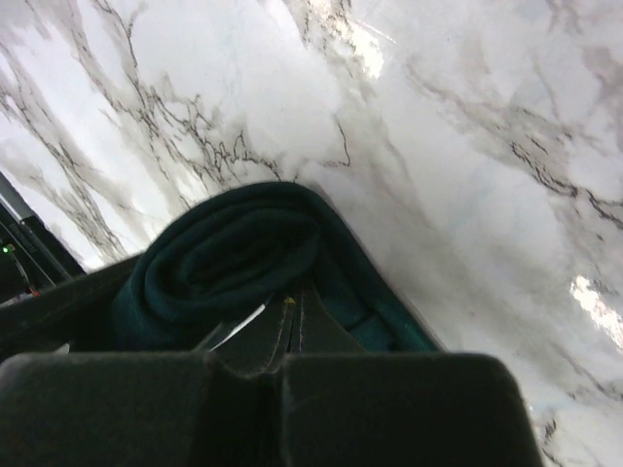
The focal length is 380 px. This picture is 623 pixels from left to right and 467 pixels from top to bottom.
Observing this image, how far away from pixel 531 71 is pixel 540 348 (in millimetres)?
87

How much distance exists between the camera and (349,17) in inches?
4.31

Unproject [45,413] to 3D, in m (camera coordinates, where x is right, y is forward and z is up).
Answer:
(-0.022, 0.031, -0.015)

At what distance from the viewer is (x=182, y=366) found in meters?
0.034

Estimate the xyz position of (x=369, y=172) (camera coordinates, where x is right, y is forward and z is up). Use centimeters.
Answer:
(1.9, 12.9, 2.1)

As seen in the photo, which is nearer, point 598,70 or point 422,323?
point 598,70

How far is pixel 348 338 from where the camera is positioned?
0.087 m

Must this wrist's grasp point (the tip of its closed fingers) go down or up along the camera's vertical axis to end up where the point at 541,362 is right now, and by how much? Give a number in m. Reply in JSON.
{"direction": "down", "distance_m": 0.023}

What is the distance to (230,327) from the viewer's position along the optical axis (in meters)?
0.112

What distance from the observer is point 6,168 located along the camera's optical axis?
0.293m

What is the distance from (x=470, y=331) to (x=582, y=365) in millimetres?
34

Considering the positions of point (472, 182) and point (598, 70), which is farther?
point (472, 182)

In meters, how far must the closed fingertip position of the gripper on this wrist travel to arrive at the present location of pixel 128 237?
0.144

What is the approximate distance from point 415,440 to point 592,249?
0.334 feet

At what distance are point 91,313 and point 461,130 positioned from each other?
0.112 meters

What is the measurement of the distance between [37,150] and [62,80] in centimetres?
7.7

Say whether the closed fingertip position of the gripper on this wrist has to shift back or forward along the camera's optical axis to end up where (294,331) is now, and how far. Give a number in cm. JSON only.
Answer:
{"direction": "back", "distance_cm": 5.7}

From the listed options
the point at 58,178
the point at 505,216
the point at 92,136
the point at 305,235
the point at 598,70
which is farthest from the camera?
the point at 58,178

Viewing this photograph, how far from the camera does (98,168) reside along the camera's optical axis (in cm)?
22.0

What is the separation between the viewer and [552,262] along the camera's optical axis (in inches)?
4.36

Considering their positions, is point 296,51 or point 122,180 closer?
point 296,51

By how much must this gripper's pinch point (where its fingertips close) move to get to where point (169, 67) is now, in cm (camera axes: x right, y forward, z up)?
(-5.3, 0.6, 8.8)

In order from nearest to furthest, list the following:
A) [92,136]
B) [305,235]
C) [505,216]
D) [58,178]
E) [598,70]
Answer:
[598,70]
[505,216]
[305,235]
[92,136]
[58,178]

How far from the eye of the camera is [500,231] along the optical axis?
4.52 inches

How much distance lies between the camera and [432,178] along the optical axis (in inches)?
4.66

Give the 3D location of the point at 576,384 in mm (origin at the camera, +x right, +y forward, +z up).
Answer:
(87, 125, -49)
